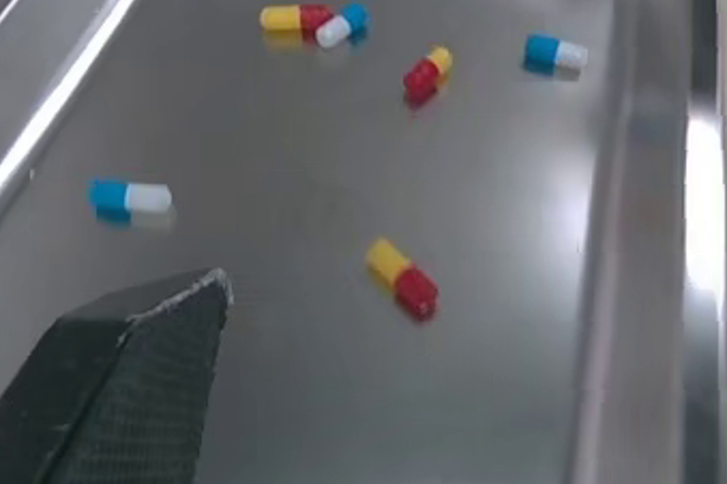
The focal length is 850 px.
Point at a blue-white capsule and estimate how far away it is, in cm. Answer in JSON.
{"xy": [114, 198], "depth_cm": 21.8}
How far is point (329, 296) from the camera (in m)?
0.21
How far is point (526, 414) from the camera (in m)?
0.19
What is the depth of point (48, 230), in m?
0.22
